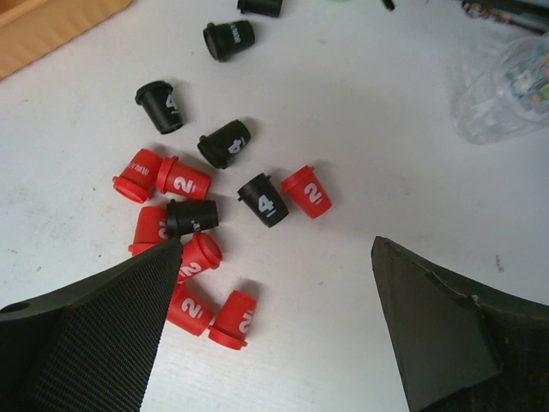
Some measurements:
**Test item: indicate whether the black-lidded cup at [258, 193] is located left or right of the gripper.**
left

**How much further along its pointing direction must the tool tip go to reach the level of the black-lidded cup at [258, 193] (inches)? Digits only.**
4

